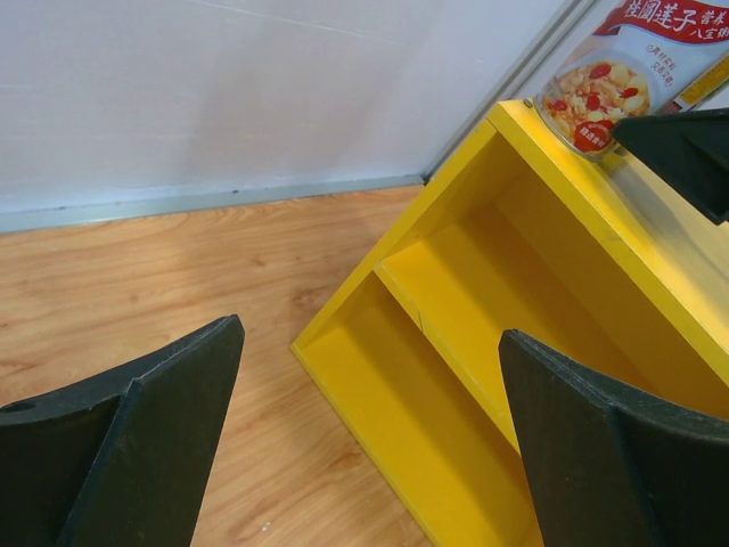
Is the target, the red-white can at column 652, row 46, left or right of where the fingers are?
Hmm, right.
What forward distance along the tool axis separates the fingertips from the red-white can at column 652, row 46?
The red-white can at column 652, row 46: 0.175m.
